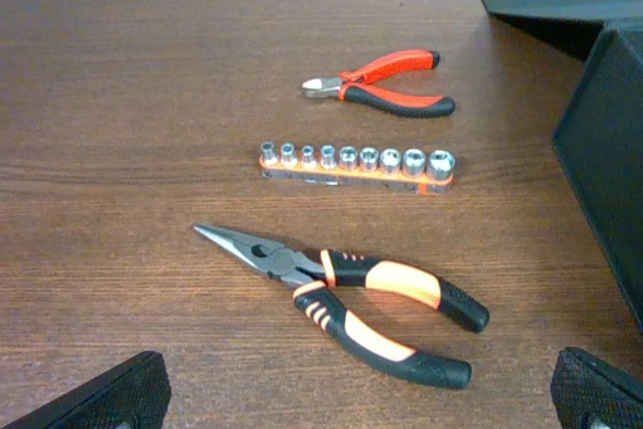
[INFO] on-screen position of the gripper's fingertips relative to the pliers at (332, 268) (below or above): Below.
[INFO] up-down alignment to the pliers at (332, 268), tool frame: Down by 39 mm.
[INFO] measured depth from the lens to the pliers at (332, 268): 210 mm.
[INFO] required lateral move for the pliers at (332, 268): Left.
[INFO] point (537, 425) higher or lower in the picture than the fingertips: Lower.
